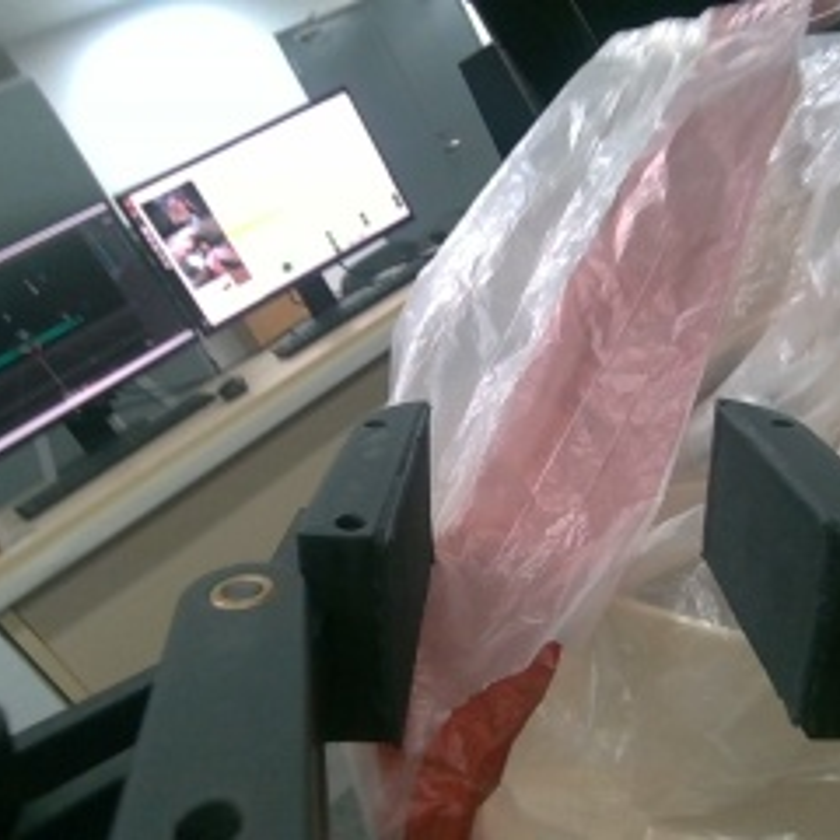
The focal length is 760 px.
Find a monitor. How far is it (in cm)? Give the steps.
Location: (285, 201)
Endpoints: (173, 273), (387, 170)
Apparent size = sqrt((387 - 173)^2 + (273 - 170)^2) = 237 px
Actual size ≈ 57.0 cm
Depth = focal length * actual size / apparent size = 760 * 57.0 / 237 = 182.8 cm
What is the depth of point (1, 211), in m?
1.82
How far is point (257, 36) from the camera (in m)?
4.32
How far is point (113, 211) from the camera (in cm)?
162.6
